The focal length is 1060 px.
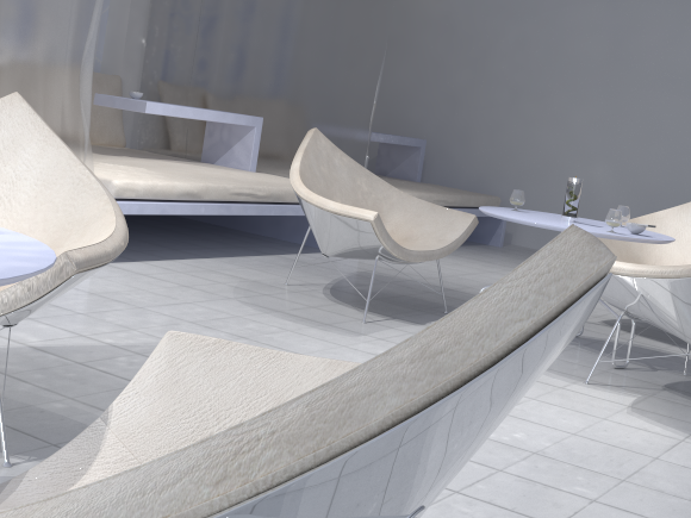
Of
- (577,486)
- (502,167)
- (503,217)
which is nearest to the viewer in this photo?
(577,486)

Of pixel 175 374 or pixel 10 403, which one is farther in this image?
pixel 10 403

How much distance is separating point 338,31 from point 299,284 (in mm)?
2093

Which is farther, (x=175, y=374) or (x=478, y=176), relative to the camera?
(x=478, y=176)

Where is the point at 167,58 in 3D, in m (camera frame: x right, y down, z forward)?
(-1.23, -1.39, 7.32)

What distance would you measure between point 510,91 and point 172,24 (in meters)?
2.95

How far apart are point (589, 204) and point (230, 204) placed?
152 inches

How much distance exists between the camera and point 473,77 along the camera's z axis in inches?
349

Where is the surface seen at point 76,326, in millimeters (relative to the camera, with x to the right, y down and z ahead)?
(-894, 223, 3607)

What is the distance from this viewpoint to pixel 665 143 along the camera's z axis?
8002mm

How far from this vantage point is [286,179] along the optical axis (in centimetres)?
644

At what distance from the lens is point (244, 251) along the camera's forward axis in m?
5.98

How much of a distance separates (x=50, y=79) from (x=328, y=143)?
1.28 metres

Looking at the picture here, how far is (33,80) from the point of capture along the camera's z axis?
485 centimetres

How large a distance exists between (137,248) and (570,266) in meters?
4.84

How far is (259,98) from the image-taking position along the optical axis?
273 inches

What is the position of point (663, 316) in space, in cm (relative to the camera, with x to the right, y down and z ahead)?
(110, 20, 363)

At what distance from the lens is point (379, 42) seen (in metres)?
6.41

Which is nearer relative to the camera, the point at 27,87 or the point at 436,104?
the point at 27,87

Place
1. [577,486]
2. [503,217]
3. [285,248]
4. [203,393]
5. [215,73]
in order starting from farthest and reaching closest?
[215,73], [285,248], [503,217], [577,486], [203,393]

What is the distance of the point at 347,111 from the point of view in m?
6.53

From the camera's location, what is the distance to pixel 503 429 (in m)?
3.09

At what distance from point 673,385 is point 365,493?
3.45m
